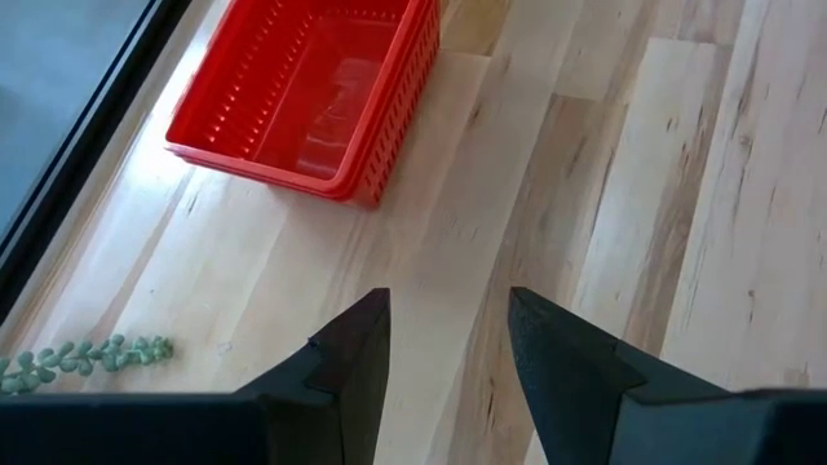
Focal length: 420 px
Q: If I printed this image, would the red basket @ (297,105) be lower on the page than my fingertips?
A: no
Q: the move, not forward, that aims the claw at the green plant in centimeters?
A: 22.8 left / 10.7 down
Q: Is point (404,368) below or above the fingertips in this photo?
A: below
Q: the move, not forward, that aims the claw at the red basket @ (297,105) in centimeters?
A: 9.0 left / 4.3 up
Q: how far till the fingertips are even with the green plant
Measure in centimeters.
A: 12.2
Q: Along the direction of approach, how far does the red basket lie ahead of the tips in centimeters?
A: 19.3
